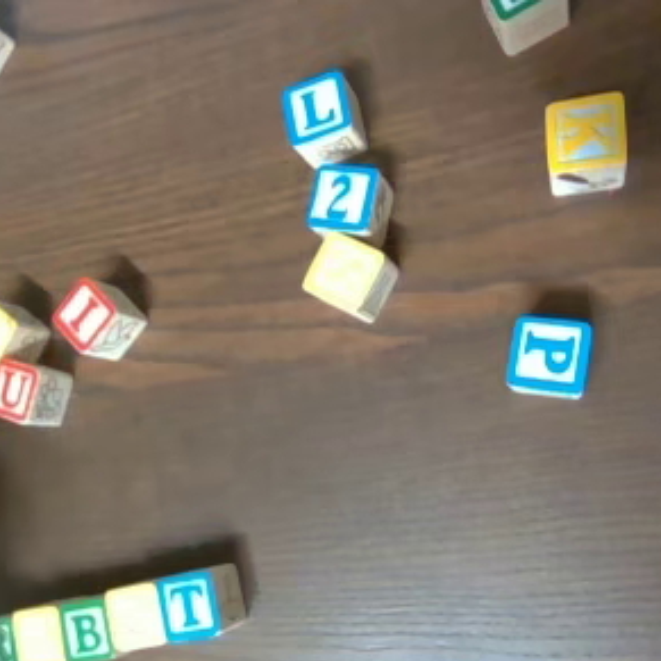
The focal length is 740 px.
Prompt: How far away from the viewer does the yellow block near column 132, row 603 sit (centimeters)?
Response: Estimated at 36.1 cm.

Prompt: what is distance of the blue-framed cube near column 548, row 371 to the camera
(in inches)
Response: Somewhere near 11.7 in.

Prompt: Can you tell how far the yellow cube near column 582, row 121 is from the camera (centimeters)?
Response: Looks like 29.9 cm.

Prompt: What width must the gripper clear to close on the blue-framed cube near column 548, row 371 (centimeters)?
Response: Somewhere near 3.0 cm.

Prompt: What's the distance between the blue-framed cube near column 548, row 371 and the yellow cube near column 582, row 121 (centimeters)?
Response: Roughly 10.3 cm in a straight line.

